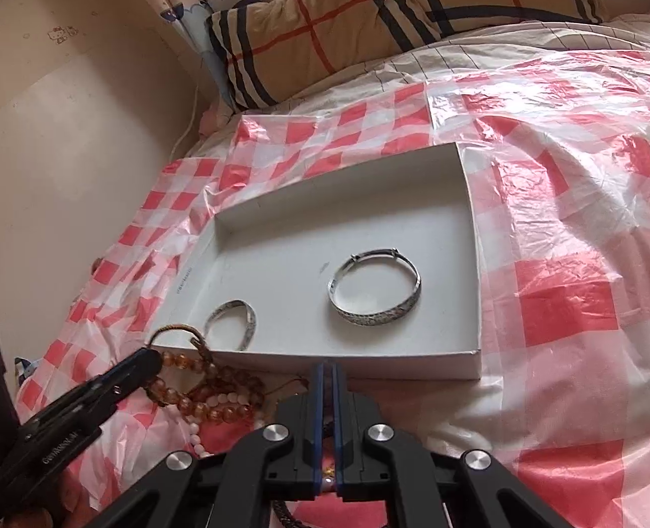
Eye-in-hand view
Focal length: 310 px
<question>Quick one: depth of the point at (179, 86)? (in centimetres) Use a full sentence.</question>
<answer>Relative to the camera, the point at (179, 86) sits at a depth of 100.7 centimeters.</answer>
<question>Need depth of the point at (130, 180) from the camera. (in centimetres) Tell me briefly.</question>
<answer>The depth of the point at (130, 180) is 82.7 centimeters.</answer>
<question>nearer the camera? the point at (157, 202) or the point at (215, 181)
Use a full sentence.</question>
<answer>Of the point at (157, 202) and the point at (215, 181), the shallower in depth is the point at (215, 181).</answer>
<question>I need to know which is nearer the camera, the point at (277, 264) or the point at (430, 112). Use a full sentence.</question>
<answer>Comparing the point at (277, 264) with the point at (430, 112), the nearer to the camera is the point at (277, 264).</answer>
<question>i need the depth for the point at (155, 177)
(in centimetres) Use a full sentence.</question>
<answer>The distance between the lens and the point at (155, 177) is 91.2 centimeters.</answer>
